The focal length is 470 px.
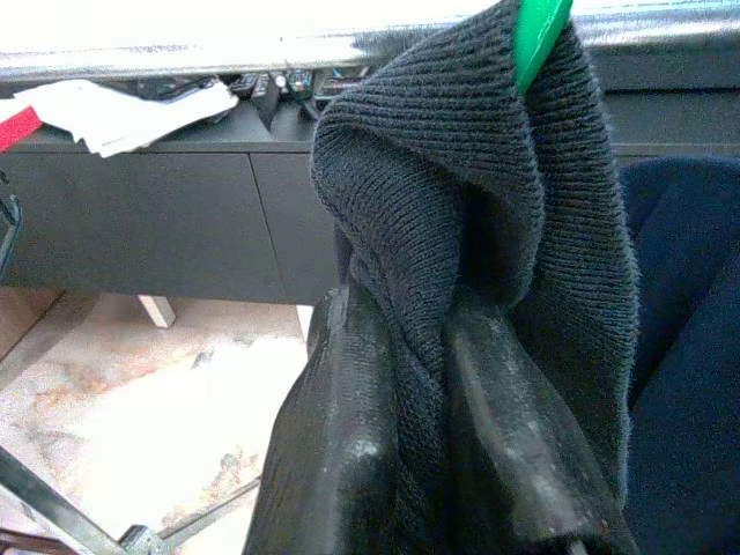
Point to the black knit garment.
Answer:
(439, 208)

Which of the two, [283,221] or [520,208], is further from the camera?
[283,221]

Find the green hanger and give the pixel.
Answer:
(539, 35)

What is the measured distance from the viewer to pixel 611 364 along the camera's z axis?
78 mm

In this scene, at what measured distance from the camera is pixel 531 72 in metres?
0.059

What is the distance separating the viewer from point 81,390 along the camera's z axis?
3.311 feet

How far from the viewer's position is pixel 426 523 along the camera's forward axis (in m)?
0.066

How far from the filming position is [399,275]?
7.2 cm

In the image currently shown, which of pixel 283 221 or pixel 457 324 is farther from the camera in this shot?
pixel 283 221

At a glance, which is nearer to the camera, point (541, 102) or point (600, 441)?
point (541, 102)

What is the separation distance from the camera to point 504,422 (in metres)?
0.057

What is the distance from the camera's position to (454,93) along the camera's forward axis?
0.060m

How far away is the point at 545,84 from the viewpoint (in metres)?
0.062

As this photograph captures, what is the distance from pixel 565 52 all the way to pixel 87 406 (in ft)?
3.767

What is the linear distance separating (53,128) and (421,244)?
883 millimetres

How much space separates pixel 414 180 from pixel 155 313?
3.705ft

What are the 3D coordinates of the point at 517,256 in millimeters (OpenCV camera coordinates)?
(23, -3, 74)

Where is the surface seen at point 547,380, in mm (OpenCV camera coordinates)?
(24, 14, 64)

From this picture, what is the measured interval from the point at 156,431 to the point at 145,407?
0.070 meters
